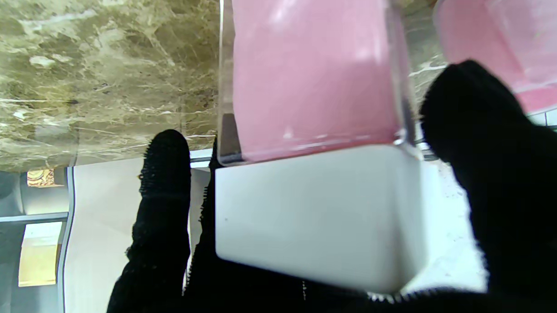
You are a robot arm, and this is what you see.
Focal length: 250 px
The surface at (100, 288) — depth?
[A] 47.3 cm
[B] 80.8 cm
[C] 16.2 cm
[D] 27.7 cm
[A] 47.3 cm
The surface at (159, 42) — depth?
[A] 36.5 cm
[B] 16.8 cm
[B] 16.8 cm
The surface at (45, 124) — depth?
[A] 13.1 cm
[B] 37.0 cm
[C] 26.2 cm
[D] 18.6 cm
[C] 26.2 cm
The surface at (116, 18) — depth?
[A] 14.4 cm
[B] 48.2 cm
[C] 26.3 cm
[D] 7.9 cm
[A] 14.4 cm
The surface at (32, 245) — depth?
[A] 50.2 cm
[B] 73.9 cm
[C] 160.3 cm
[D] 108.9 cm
[A] 50.2 cm
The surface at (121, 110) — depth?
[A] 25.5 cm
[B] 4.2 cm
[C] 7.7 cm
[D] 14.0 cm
[A] 25.5 cm
